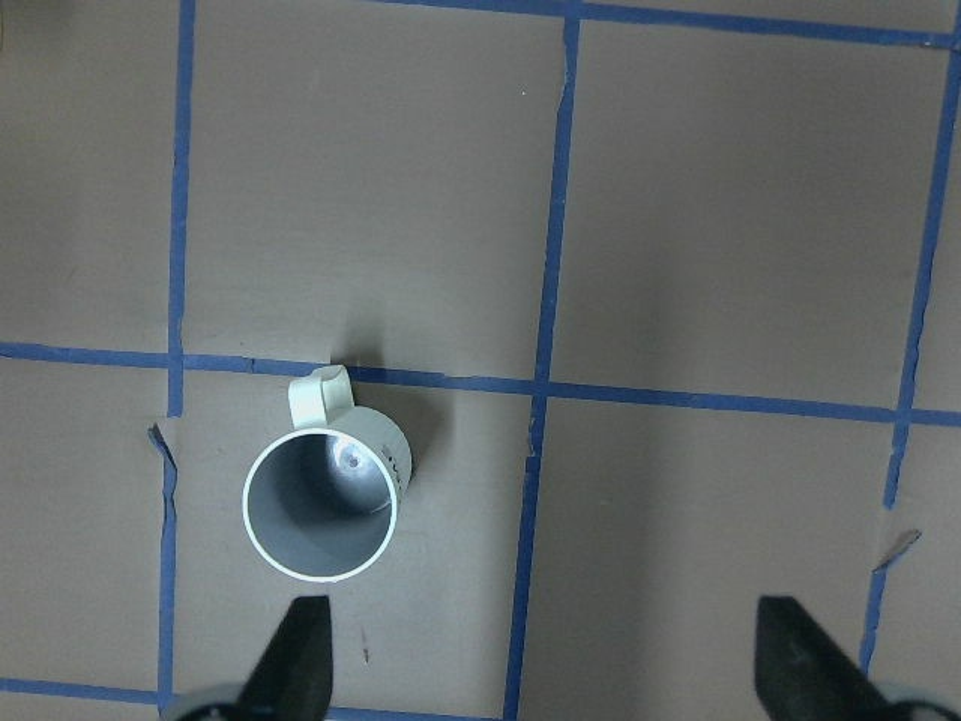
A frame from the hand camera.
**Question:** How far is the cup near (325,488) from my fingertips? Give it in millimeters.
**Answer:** 325 mm

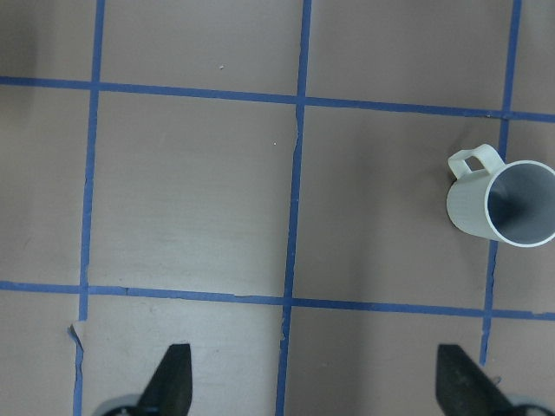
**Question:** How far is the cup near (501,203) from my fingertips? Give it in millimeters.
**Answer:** 408 mm

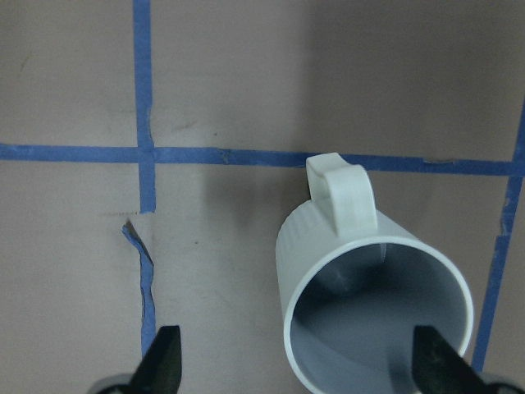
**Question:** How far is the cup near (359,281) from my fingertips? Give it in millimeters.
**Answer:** 110 mm

